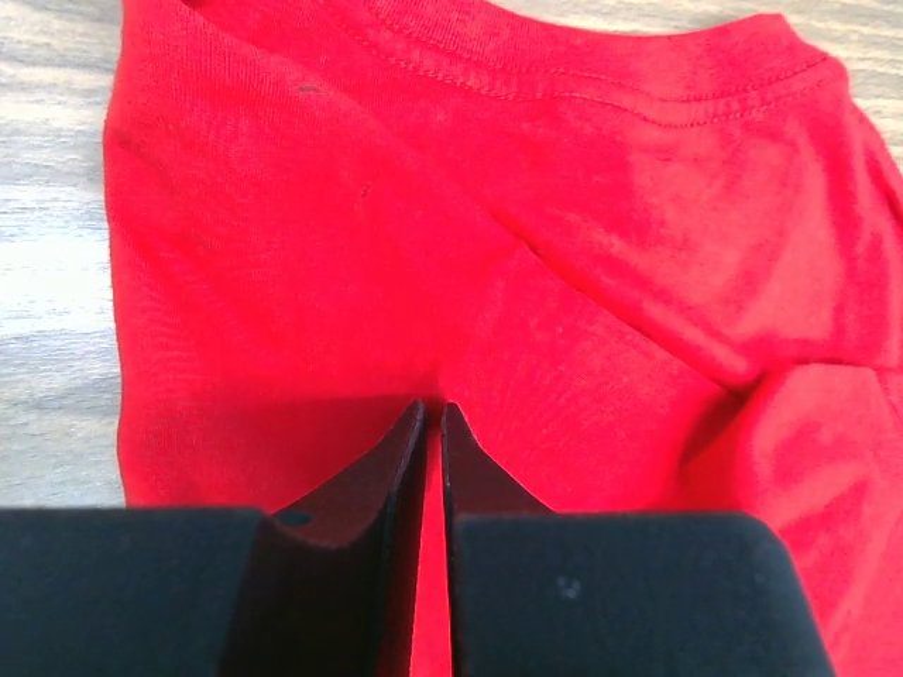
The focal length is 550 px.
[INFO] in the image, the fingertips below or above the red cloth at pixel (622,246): below
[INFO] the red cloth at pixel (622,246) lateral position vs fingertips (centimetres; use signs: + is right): 5.7
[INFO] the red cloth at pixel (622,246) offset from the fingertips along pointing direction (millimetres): 49
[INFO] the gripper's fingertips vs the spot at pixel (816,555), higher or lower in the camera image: higher
